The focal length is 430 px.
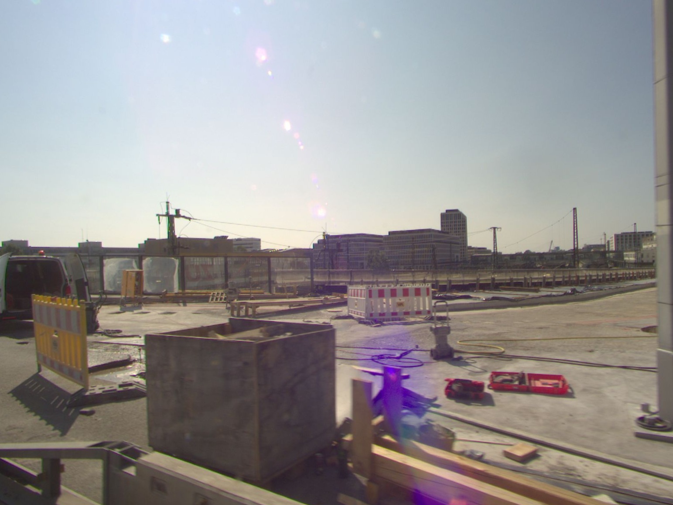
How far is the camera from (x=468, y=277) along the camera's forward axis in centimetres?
2462

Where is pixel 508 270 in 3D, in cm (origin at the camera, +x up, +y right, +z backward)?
(-110, 1079, -2640)

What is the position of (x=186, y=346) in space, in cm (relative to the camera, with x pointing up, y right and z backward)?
(-185, -308, -887)

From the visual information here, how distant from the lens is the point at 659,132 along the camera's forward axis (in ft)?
13.4

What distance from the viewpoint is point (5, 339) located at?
9577mm

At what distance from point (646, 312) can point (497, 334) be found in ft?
29.8

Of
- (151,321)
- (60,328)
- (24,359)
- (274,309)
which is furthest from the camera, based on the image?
(274,309)

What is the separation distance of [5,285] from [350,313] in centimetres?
963

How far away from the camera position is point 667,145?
3983 millimetres

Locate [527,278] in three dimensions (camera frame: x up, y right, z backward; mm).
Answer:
(-1484, 11496, -25399)

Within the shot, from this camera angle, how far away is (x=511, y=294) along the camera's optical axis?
21074 mm

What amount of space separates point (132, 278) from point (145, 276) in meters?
2.37

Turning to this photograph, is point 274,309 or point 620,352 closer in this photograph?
point 620,352

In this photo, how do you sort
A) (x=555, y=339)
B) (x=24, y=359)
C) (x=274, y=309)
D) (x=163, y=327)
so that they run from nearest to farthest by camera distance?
(x=24, y=359) → (x=555, y=339) → (x=163, y=327) → (x=274, y=309)

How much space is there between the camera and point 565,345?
7.85m

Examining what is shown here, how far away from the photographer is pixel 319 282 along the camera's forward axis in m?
21.6

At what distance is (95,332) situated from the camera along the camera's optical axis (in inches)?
436

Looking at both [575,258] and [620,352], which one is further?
[575,258]

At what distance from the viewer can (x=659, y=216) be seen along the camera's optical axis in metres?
3.97

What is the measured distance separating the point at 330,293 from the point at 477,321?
380 inches

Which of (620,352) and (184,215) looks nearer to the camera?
(620,352)

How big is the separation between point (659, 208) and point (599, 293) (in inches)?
894

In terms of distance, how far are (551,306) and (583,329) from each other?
929 cm
